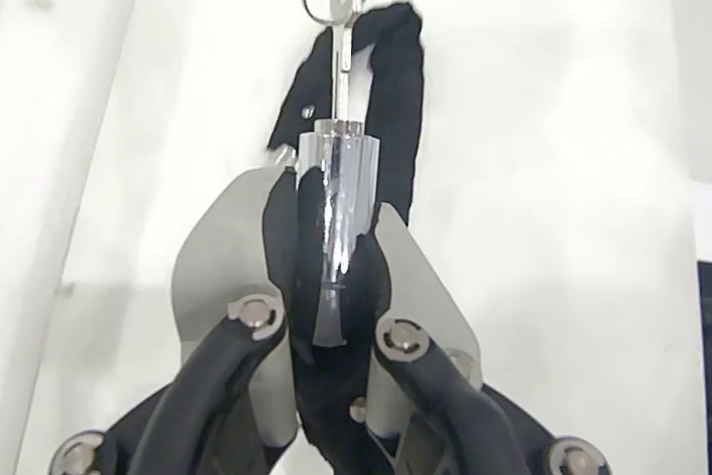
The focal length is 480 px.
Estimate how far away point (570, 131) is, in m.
0.342
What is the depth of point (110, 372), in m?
0.226
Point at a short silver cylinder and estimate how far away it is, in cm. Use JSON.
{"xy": [339, 149], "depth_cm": 11.2}
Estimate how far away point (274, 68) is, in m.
0.286
